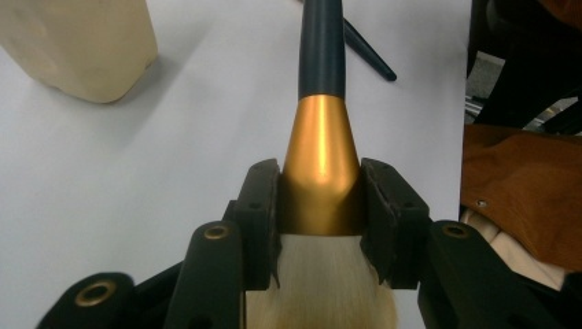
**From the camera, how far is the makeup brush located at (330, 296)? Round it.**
7cm

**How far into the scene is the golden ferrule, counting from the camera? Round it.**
8cm

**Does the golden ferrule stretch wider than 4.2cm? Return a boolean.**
false

